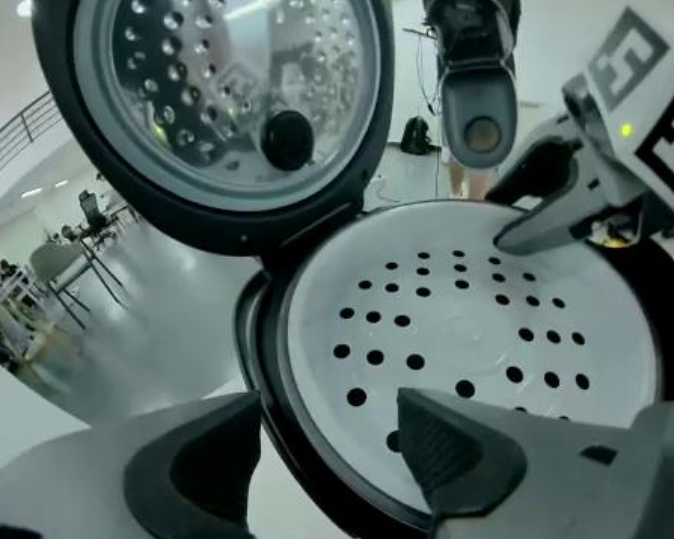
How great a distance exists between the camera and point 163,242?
227.0 centimetres

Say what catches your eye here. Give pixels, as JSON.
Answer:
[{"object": "steamer tray", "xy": [474, 329]}]

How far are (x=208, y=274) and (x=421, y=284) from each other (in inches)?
71.75

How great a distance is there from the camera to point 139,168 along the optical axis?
9.0 centimetres

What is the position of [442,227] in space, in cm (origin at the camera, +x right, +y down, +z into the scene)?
(8.3, -3.4, 16.9)

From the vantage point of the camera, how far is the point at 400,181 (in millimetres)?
2202

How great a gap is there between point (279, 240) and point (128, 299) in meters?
2.296

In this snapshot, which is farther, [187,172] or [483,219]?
[483,219]

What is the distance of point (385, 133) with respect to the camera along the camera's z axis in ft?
0.700

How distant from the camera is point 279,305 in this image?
5.95 inches

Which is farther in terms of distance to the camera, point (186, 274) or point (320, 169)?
point (186, 274)

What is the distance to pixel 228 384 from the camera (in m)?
0.304

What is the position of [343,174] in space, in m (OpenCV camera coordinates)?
(0.006, -0.089, 0.205)

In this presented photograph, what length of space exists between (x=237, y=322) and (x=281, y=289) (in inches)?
1.78

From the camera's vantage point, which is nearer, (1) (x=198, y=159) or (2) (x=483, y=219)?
(1) (x=198, y=159)

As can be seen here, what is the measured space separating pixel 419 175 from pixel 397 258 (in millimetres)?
2490

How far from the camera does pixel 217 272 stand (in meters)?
1.625

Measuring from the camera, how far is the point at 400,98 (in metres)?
2.754
